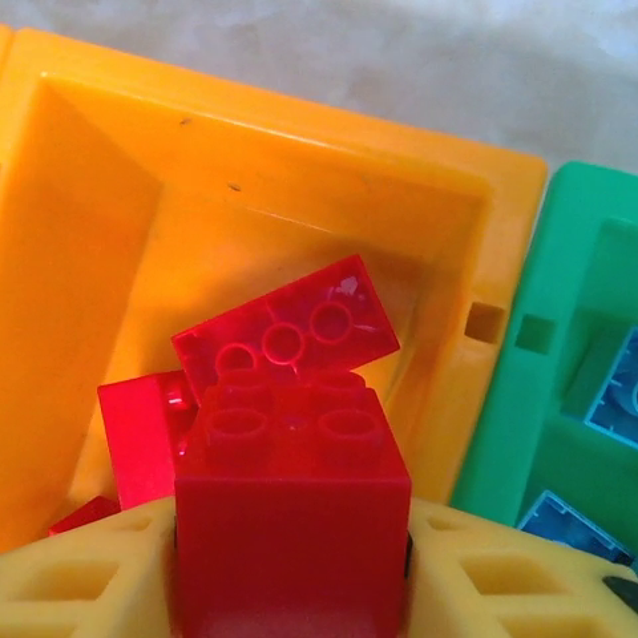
With respect to the gripper tips, the lateral displacement of the green container at <622, 245> is 71 millimetres right.
For the fingertips to be even with the green container at <622, 245>, the arm must advance 37 millimetres.
